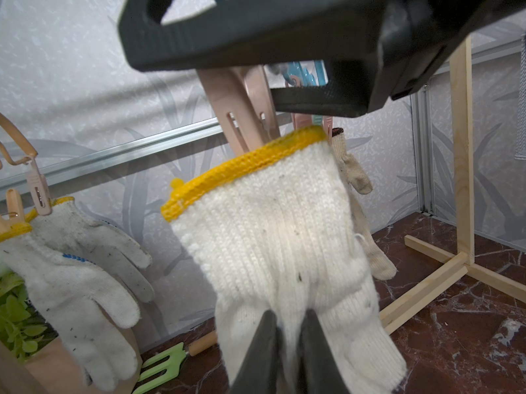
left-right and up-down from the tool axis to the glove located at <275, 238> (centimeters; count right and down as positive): -0.6, -3.1
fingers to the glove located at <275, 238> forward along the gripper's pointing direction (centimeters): 1.4
